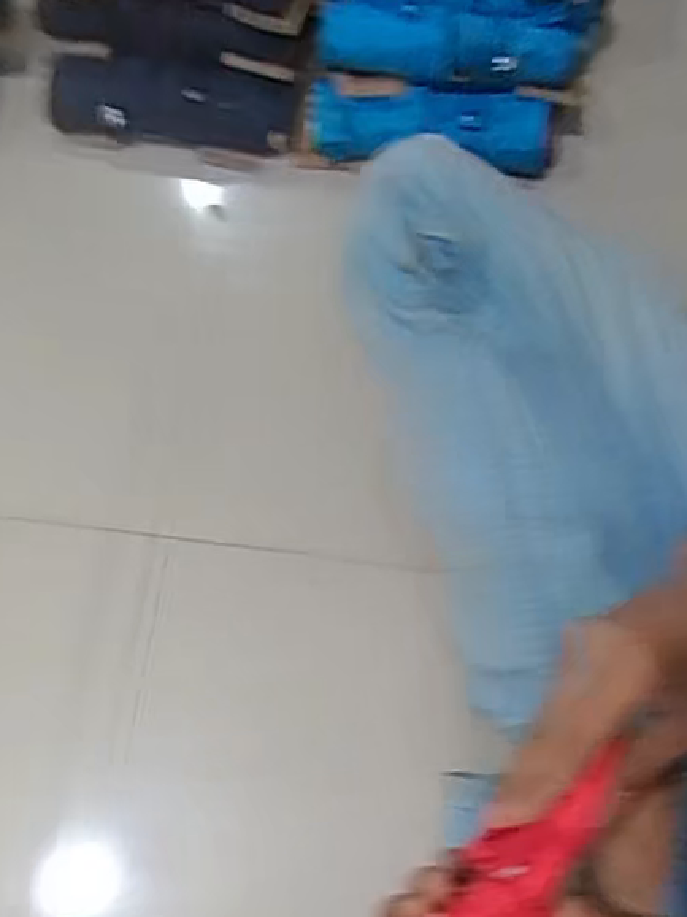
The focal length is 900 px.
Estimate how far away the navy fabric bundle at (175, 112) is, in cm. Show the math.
Opposite edges: (48, 91), (298, 118)
Real size ≈ 18.9 cm
Size in the image = √((298 − 48)² + (118 − 91)²) = 251 px
Depth = focal length × real size ÷ size in the image = 900 × 18.9 ÷ 251 = 67.8 cm
